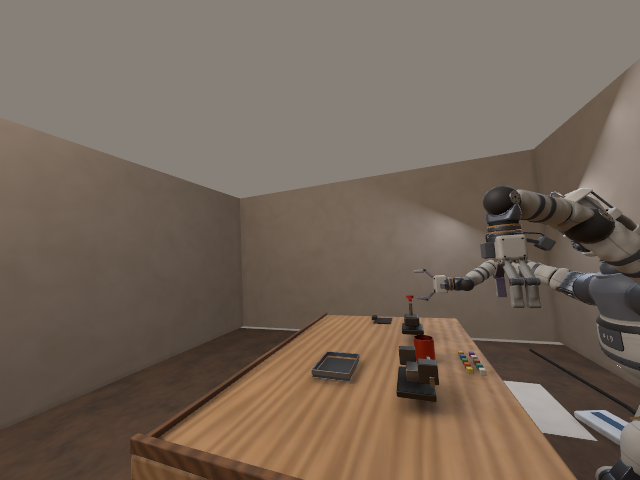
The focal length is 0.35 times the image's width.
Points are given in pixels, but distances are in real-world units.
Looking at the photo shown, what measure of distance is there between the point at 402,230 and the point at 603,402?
255.4 centimetres

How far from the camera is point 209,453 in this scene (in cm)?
49.9

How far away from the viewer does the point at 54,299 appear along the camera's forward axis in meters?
2.26

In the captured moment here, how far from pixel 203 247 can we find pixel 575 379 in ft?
15.49

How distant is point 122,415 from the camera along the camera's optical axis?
79.36 inches

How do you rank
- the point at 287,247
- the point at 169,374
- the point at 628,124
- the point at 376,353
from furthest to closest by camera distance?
1. the point at 287,247
2. the point at 169,374
3. the point at 628,124
4. the point at 376,353

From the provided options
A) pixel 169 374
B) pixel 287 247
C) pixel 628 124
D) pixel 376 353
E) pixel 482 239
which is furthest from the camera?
pixel 287 247

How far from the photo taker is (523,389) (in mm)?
2066

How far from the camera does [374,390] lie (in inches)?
30.13

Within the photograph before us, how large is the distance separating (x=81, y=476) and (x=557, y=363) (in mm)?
4034

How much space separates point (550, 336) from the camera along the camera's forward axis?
3098 mm

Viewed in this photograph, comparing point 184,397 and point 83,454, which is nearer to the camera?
point 83,454

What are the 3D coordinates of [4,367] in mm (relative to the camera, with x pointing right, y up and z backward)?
(-2556, -1033, -1952)

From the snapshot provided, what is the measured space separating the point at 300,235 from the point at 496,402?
3867 mm

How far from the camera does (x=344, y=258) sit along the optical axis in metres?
4.10

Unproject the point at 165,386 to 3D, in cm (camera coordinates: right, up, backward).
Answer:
(-158.6, -150.4, -247.3)

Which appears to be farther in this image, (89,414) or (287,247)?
(287,247)

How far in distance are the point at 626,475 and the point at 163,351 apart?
12.987ft

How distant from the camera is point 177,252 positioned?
11.473ft

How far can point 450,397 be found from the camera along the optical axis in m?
0.71

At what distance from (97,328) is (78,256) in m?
0.78

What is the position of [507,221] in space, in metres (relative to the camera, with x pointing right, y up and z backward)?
(0.411, 0.041, -0.528)

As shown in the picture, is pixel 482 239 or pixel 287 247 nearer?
pixel 482 239
